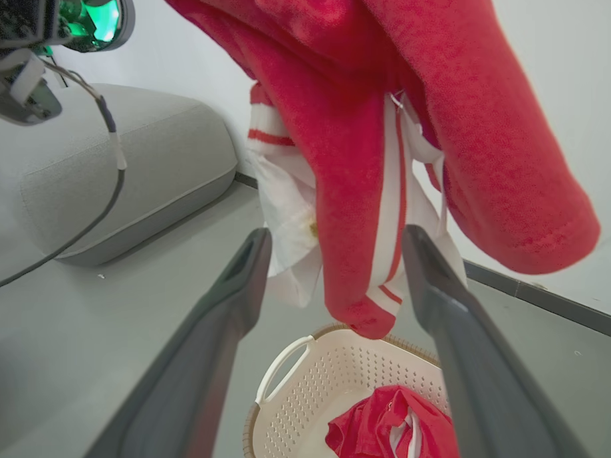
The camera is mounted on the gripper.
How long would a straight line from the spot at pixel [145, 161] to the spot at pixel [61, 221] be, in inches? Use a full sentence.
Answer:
Measured in 3D, the distance from the spot at pixel [145, 161] to the spot at pixel [61, 221] is 7.8 inches.
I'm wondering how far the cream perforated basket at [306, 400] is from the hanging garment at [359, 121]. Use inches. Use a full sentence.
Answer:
Between the hanging garment at [359, 121] and the cream perforated basket at [306, 400], the distance is 16.5 inches.
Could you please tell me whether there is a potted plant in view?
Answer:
No, there is no potted plant in view.
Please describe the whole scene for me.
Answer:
Red and white fabric hangs near two dark gripper fingers, above a cream perforated basket with red fabric inside. A grey padded piece of furniture stands on the grey floor by a pale wall. At the upper left, part of a device with a green glow and a cable can be seen.
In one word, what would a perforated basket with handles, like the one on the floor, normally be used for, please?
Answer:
Storage
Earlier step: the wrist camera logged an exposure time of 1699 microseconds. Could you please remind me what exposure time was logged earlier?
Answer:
1699 microseconds
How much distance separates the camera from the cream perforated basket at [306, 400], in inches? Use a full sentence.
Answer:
The depth of the cream perforated basket at [306, 400] is 17.0 inches.
